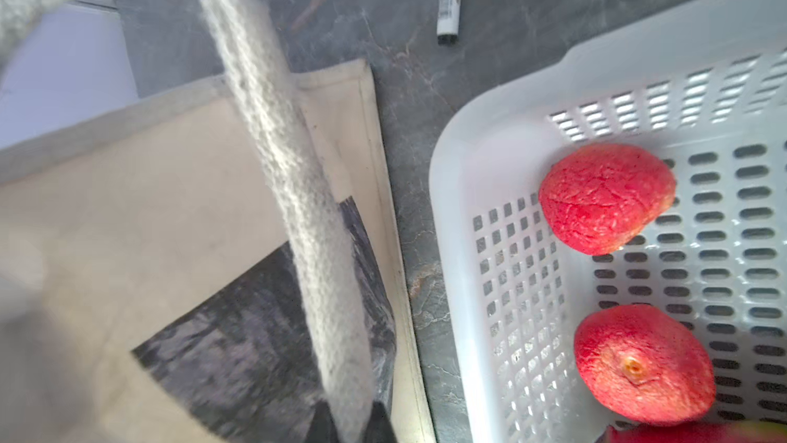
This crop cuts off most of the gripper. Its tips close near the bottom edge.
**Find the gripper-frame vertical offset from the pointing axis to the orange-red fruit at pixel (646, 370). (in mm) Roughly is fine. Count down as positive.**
49

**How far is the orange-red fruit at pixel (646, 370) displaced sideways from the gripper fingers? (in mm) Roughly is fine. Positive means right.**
146

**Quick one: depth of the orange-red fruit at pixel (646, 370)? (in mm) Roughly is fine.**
170

